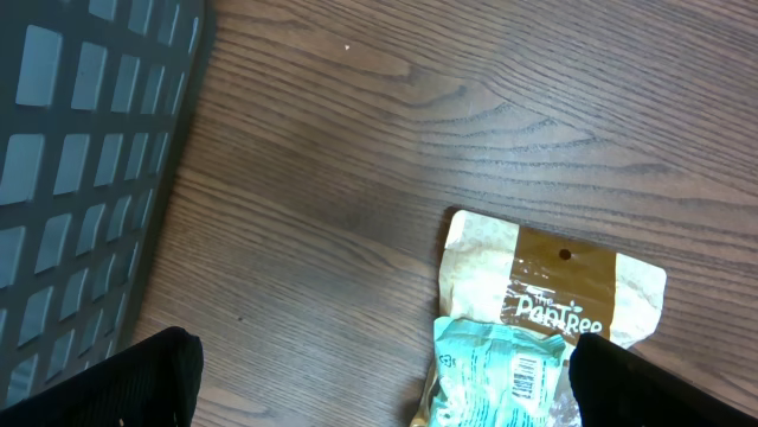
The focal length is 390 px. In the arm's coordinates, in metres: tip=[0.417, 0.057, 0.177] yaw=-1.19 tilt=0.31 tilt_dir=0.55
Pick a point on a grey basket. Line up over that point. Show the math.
Grey basket: at (82, 154)
Where the gripper would land: (392, 223)
Error right in the image ≈ -0.128 m
Error up in the image ≈ 0.047 m
Image right, in the arm's axes = (cos(yaw), sin(yaw)) = (cos(-1.19), sin(-1.19)) = (0.372, -0.928)
Image up, in the arm's axes = (-sin(yaw), cos(yaw)) = (0.928, 0.372)
Move = error right * image right + error up * image up = -0.128 * (0.372, -0.928) + 0.047 * (0.928, 0.372) = (-0.004, 0.136) m
Target = tip + move = (0.417, 0.057) + (-0.004, 0.136) = (0.413, 0.193) m
Distance to move = sqrt((-0.004)^2 + 0.136^2) = 0.136 m
Lined up already (within 0.02 m)? 0.136 >= 0.02, so no
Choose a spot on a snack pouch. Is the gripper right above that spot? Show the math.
Snack pouch: at (534, 320)
Where the gripper would land: (392, 223)
Error right in the image ≈ 0.091 m
Error up in the image ≈ -0.054 m
Image right, in the arm's axes = (cos(yaw), sin(yaw)) = (cos(-1.19), sin(-1.19)) = (0.372, -0.928)
Image up, in the arm's axes = (-sin(yaw), cos(yaw)) = (0.928, 0.372)
Move = error right * image right + error up * image up = 0.091 * (0.372, -0.928) + (-0.054) * (0.928, 0.372) = (-0.016, -0.105) m
Target = tip + move = (0.417, 0.057) + (-0.016, -0.105) = (0.401, -0.048) m
Distance to move = sqrt((-0.016)^2 + (-0.105)^2) = 0.106 m
Lined up (within 0.02 m)? 0.106 >= 0.02, so no
